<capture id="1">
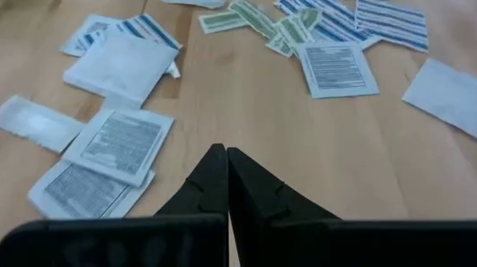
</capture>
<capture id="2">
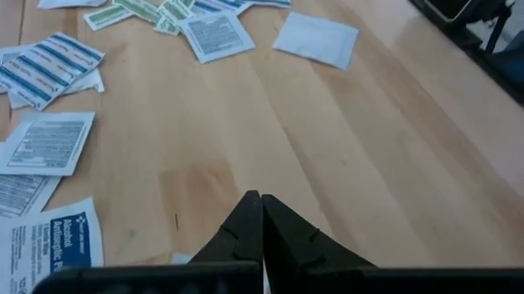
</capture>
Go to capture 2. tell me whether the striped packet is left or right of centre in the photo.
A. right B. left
B
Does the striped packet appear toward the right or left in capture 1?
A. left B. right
B
